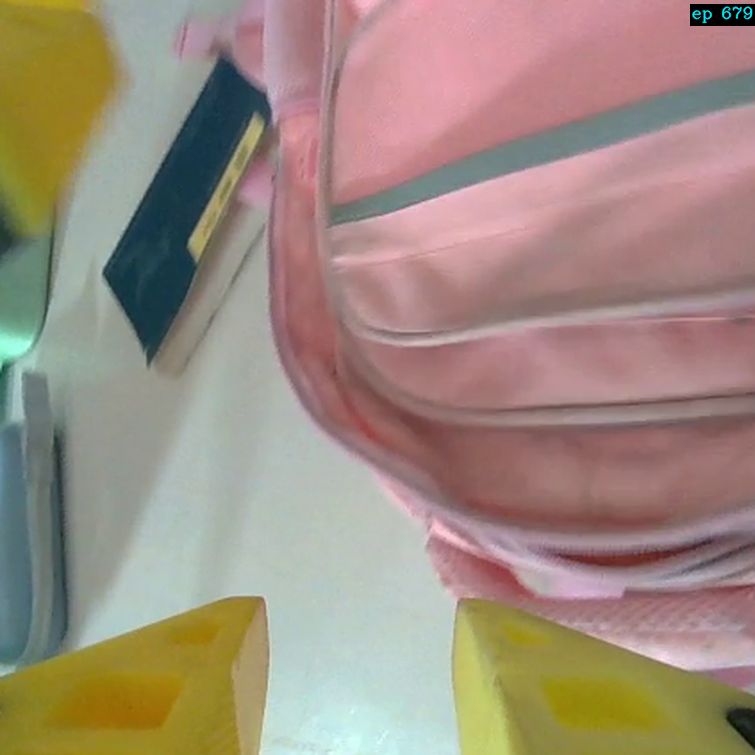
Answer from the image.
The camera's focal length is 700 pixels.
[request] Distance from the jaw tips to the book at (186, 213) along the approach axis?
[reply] Approximately 39.6 cm
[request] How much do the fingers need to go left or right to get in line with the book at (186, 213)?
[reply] 11.4 cm left
